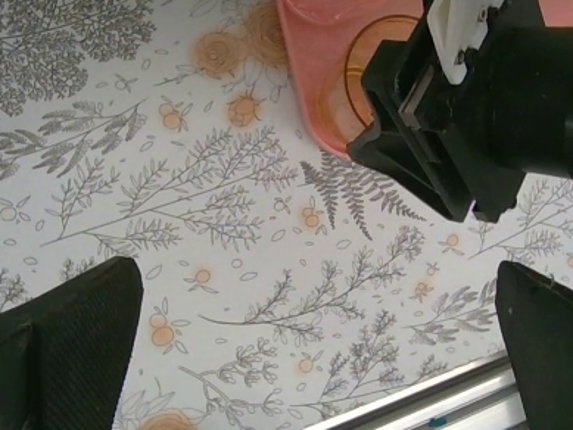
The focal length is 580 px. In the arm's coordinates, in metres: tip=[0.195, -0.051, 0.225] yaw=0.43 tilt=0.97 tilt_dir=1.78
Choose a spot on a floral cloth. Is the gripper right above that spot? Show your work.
Floral cloth: at (69, 93)
Where the gripper would land: (211, 252)
Offset right in the picture ≈ -0.085 m
Offset up in the picture ≈ 0.094 m
Picture right, in the arm's axes = (cos(yaw), sin(yaw)) = (cos(0.43), sin(0.43)) = (0.909, 0.417)
Picture up, in the arm's axes = (-sin(yaw), cos(yaw)) = (-0.417, 0.909)
Move = offset right × picture right + offset up × picture up = -0.085 × (0.909, 0.417) + 0.094 × (-0.417, 0.909) = (-0.116, 0.050) m
Goal = tip + move = (0.195, -0.051) + (-0.116, 0.050) = (0.079, -0.001) m
Length of the move = √((-0.116)² + 0.050²) = 0.126 m
Lined up (within 0.02 m)? 0.126 ≥ 0.02, so no
